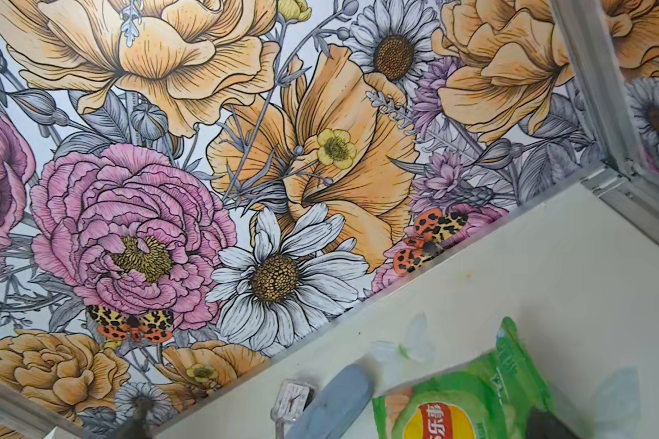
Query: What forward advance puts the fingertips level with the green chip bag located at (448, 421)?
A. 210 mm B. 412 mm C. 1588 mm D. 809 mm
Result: A
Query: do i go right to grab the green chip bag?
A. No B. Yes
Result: B
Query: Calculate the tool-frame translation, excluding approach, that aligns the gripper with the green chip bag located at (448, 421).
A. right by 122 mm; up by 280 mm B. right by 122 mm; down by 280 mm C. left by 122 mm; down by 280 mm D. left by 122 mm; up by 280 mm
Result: B
